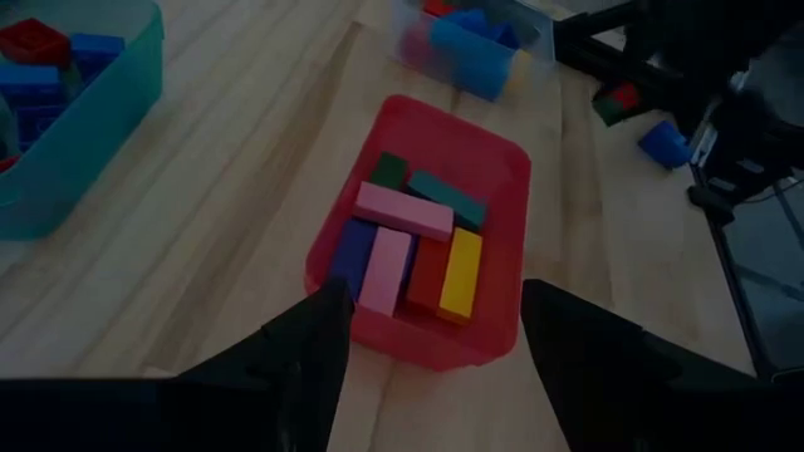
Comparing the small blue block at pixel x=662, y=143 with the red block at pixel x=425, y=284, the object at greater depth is the small blue block.
